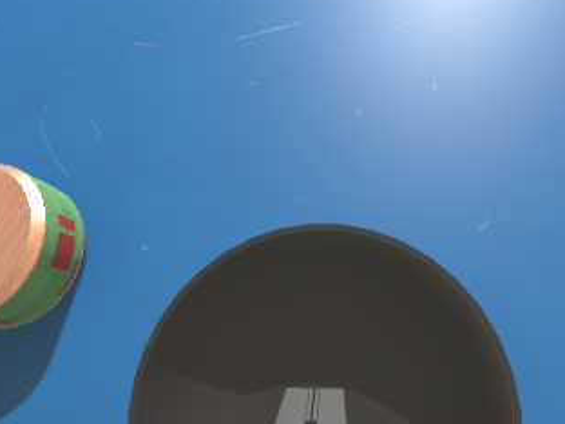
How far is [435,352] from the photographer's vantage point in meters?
0.168

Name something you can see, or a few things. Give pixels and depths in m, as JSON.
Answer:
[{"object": "bowl", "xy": [355, 341], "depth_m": 0.189}]

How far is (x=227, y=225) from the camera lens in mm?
236

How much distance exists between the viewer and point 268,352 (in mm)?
199

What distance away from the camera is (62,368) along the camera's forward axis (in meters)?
0.234

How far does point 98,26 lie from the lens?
0.320 meters

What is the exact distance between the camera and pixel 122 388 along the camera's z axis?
22.0cm

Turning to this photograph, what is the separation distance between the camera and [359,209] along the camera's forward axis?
21.7cm
